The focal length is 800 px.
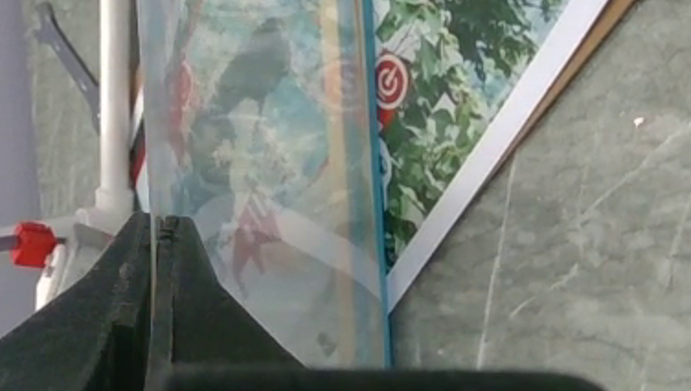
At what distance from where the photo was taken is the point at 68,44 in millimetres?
763

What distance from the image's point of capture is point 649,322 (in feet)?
1.114

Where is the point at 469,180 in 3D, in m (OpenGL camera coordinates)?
(0.056, 0.008, -0.392)

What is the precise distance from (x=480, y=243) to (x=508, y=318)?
3.6 cm

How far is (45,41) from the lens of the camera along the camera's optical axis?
0.801 m

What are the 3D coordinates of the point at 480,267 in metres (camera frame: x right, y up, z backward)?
(0.061, -0.033, -0.399)

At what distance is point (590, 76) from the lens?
343 mm

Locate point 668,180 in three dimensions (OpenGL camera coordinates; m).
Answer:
(0.118, 0.007, -0.325)

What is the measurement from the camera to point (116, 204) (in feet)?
2.167

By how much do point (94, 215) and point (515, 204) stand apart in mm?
400

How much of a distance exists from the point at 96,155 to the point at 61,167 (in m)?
0.099

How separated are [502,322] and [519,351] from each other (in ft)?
0.047

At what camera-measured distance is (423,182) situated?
1.358ft

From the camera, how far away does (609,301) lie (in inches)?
13.82

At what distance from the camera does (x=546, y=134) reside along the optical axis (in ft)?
1.186

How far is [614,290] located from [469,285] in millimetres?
75

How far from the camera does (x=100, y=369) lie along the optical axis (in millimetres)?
74

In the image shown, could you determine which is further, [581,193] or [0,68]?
[0,68]

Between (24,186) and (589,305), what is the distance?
70.9 centimetres
